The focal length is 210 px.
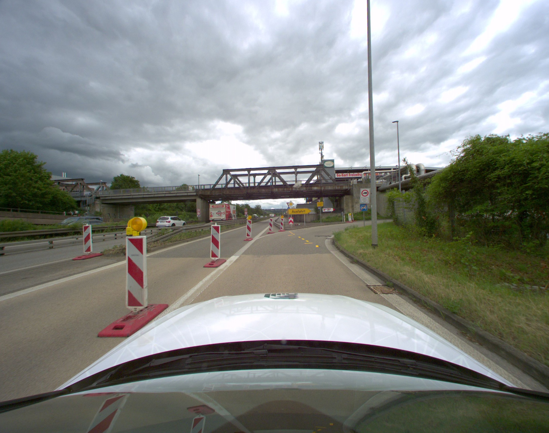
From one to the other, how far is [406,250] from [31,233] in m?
21.4

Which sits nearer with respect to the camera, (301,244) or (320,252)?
(320,252)

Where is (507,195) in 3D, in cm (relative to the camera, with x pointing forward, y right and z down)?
(597, 665, -56)

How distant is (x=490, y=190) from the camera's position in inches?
269

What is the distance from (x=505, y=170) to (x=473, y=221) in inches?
90.3

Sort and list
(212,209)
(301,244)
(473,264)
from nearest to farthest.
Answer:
(473,264), (301,244), (212,209)

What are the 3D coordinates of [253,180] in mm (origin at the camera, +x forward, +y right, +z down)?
(49295, -5861, -8358)

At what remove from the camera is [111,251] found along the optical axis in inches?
321

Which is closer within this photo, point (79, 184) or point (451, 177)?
point (451, 177)

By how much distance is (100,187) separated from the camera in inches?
1786

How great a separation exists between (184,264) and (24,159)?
50871 mm

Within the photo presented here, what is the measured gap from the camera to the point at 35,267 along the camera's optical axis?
21.6 ft

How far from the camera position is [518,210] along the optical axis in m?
5.70

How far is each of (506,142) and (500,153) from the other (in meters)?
0.99

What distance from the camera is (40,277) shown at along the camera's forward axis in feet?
17.9

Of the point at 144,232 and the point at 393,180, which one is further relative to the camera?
the point at 393,180

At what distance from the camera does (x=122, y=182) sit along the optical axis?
188ft

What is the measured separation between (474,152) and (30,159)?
190 ft

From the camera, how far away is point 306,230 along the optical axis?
803 inches

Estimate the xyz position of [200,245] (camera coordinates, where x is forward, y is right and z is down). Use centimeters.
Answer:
(1082, -409, 157)

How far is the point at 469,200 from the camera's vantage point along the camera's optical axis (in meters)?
7.56

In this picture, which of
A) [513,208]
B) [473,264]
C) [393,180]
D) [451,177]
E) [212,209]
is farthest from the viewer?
[393,180]

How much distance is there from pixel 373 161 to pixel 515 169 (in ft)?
11.7
